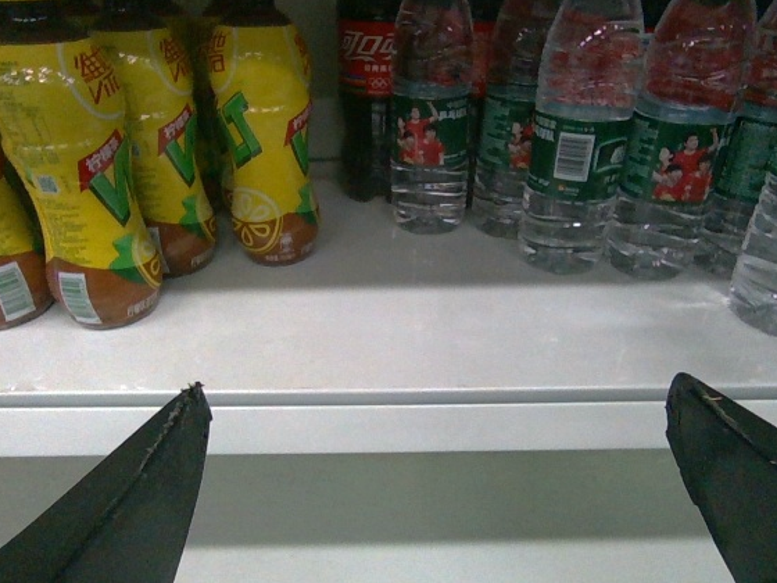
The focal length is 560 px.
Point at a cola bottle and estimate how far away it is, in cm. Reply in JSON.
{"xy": [369, 77], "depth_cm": 46.1}
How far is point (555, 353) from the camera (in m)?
0.338
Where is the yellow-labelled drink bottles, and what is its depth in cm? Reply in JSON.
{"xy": [107, 132], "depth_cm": 29.9}
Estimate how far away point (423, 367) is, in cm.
32.7
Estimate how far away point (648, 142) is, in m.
0.365
